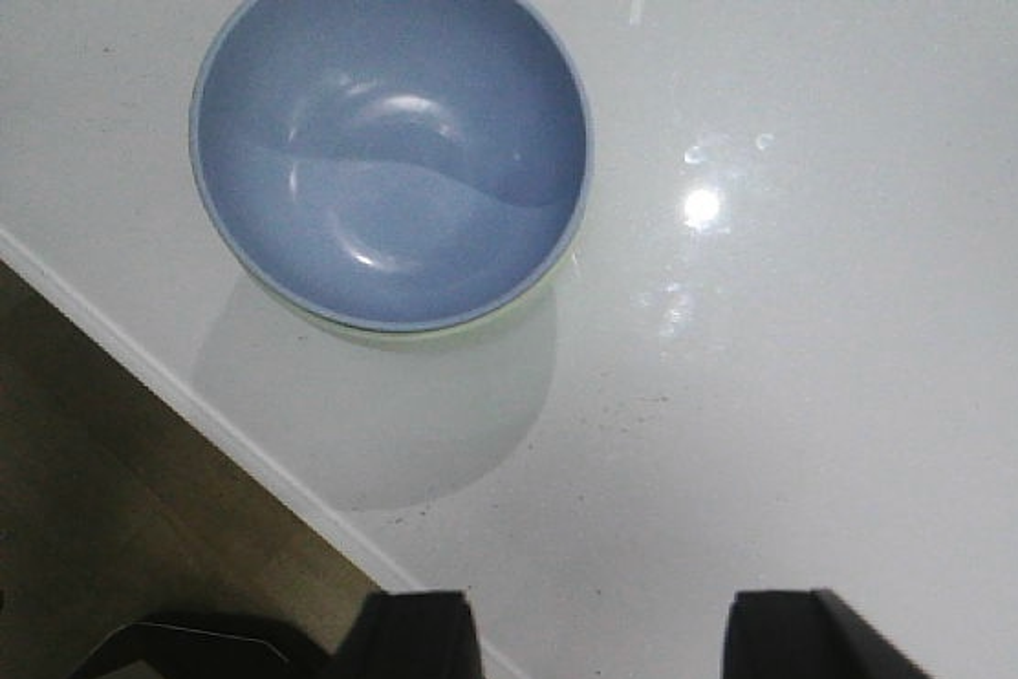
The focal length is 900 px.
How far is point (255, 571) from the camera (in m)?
1.191
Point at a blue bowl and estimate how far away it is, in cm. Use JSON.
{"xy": [392, 156], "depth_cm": 37.4}
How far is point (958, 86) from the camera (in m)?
0.423
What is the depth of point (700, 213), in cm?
39.6
